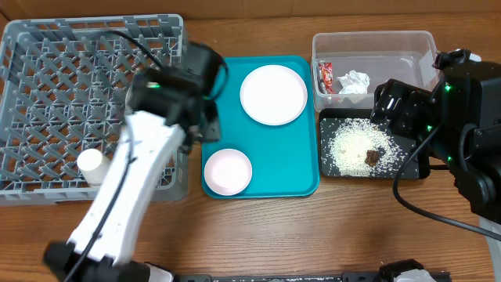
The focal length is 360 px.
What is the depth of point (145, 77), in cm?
47.1
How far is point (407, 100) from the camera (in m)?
0.486
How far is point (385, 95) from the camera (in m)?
0.504
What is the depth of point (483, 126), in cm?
36.8
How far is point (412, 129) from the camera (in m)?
0.501
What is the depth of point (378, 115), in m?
0.523
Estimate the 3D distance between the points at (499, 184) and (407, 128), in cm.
18.0
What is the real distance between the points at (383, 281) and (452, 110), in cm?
43.2
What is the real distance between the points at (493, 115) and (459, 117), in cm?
3.2
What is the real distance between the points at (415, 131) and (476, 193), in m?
0.158
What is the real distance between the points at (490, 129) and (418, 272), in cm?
38.9
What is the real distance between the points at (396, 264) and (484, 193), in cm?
41.6
